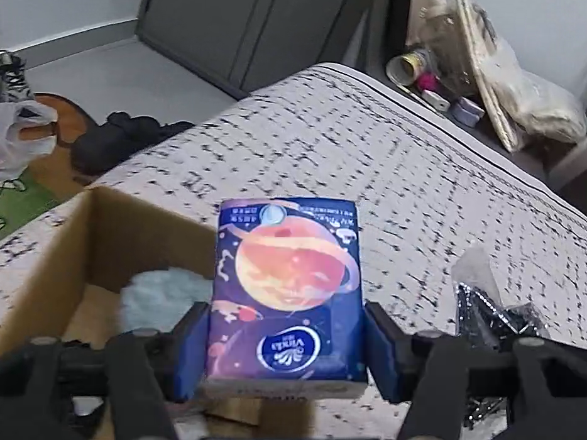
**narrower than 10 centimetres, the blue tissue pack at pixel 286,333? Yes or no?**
Yes.

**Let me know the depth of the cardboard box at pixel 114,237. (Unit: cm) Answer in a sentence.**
Relative to the camera, the cardboard box at pixel 114,237 sits at a depth of 28.7 centimetres.

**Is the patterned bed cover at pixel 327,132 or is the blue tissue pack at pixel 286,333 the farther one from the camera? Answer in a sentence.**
Of the patterned bed cover at pixel 327,132 and the blue tissue pack at pixel 286,333, the one farther from the camera is the patterned bed cover.

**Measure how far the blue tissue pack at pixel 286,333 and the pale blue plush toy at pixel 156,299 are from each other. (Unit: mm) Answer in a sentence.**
The real-world distance between the blue tissue pack at pixel 286,333 and the pale blue plush toy at pixel 156,299 is approximately 131 millimetres.

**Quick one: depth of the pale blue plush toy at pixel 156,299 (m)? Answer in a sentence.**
The range from the camera to the pale blue plush toy at pixel 156,299 is 0.248 metres.

